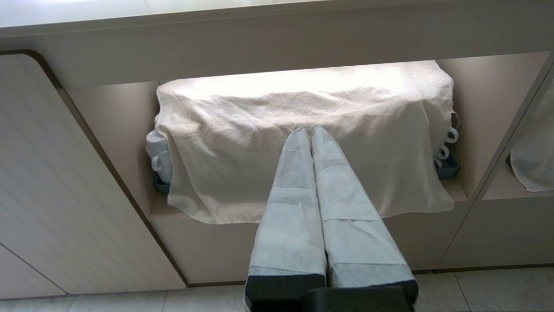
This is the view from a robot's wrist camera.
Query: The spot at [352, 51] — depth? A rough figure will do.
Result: 49 cm
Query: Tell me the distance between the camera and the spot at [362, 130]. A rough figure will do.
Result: 73 cm
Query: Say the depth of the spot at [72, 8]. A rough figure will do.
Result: 49 cm
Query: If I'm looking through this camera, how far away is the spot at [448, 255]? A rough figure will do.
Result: 95 cm
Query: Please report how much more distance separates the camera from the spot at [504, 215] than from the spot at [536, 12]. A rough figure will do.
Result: 36 cm
